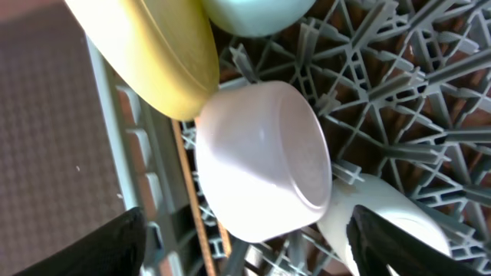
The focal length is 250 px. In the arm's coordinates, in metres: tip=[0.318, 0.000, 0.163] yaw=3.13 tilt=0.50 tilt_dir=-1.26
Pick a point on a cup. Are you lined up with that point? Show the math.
Cup: at (372, 194)
Spot straight below the gripper: (257, 202)
Offset right in the picture ≈ 0.074 m
Offset up in the picture ≈ -0.001 m
Picture right, in the arm's axes = (cos(yaw), sin(yaw)) = (cos(3.13), sin(3.13)) = (-1.000, 0.012)
Picture up, in the arm's axes = (-sin(yaw), cos(yaw)) = (-0.012, -1.000)
Move = offset right × picture right + offset up × picture up = 0.074 × (-1.000, 0.012) + (-0.001) × (-0.012, -1.000) = (-0.074, 0.002) m
Target = tip + move = (0.318, 0.000) + (-0.074, 0.002) = (0.244, 0.002) m
Length of the move = √((-0.074)² + 0.002²) = 0.074 m
Lined up (within 0.02 m)? 0.074 ≥ 0.02, so no
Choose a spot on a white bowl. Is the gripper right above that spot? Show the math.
White bowl: at (263, 162)
Spot straight below the gripper: (257, 202)
Offset right in the picture ≈ 0.004 m
Offset up in the picture ≈ 0.023 m
Picture right, in the arm's axes = (cos(yaw), sin(yaw)) = (cos(3.13), sin(3.13)) = (-1.000, 0.012)
Picture up, in the arm's axes = (-sin(yaw), cos(yaw)) = (-0.012, -1.000)
Move = offset right × picture right + offset up × picture up = 0.004 × (-1.000, 0.012) + 0.023 × (-0.012, -1.000) = (-0.004, -0.023) m
Target = tip + move = (0.318, 0.000) + (-0.004, -0.023) = (0.314, -0.023) m
Length of the move = √((-0.004)² + (-0.023)²) = 0.023 m
Lined up (within 0.02 m)? 0.023 ≥ 0.02, so no
